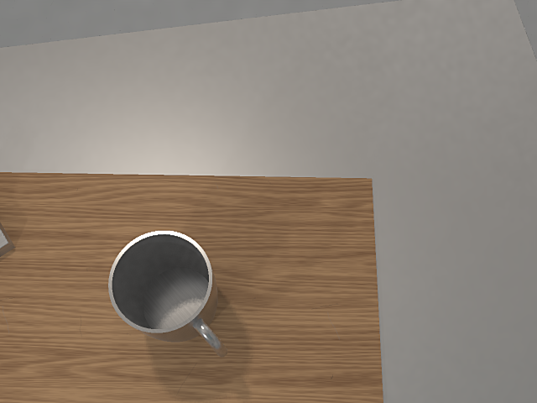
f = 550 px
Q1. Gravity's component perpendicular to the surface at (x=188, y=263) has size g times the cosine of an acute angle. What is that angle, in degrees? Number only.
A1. 84

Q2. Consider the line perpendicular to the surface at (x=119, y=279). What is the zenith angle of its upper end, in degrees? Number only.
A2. 90

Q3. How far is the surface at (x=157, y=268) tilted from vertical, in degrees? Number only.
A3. 6

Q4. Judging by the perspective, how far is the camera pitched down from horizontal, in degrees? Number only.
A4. 69

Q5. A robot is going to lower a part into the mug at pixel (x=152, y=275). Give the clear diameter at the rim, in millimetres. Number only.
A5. 82

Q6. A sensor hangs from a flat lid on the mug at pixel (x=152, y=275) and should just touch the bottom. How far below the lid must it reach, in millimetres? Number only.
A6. 100

